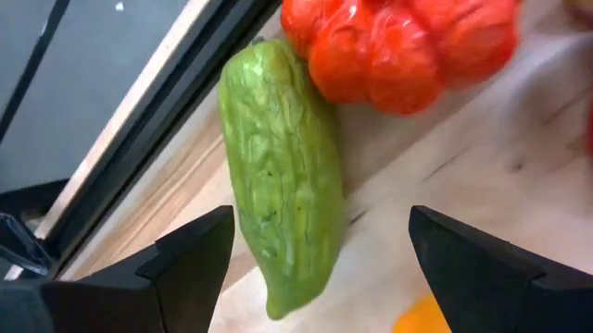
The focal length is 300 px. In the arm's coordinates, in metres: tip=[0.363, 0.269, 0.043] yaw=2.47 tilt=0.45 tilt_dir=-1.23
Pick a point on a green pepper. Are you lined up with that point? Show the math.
Green pepper: pixel (281, 208)
Spot straight below the gripper: (336, 212)
Error right in the image ≈ -0.017 m
Error up in the image ≈ 0.003 m
Image right, in the arm's axes = (cos(yaw), sin(yaw)) = (cos(2.47), sin(2.47)) = (-0.783, 0.622)
Image up, in the arm's axes = (-sin(yaw), cos(yaw)) = (-0.622, -0.783)
Move = error right × image right + error up × image up = -0.017 × (-0.783, 0.622) + 0.003 × (-0.622, -0.783) = (0.011, -0.013) m
Goal = tip + move = (0.363, 0.269) + (0.011, -0.013) = (0.374, 0.256) m
Distance to move = √(0.011² + (-0.013)²) = 0.017 m
Lined up (within 0.02 m)? 0.017 < 0.02, so yes
